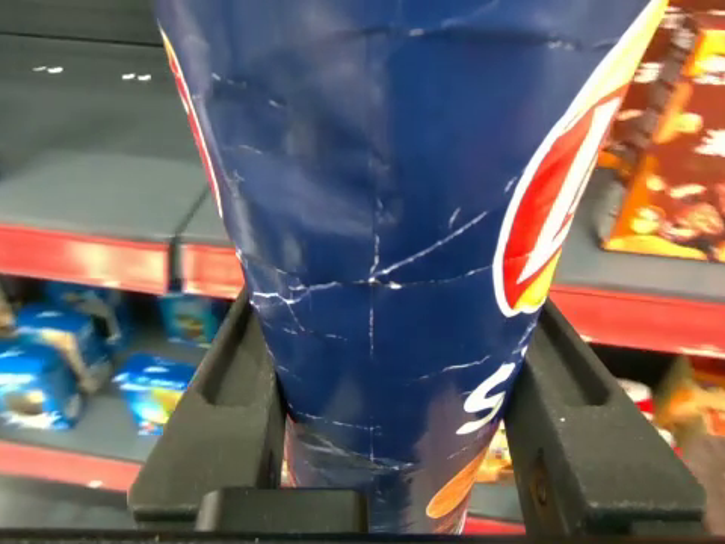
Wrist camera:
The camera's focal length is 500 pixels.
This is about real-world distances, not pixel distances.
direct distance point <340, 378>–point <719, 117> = 15 in
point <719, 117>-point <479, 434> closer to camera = point <479, 434>
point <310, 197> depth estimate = 2 in
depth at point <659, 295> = 15 in
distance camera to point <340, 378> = 3 in
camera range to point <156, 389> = 25 in
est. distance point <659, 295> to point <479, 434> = 14 in
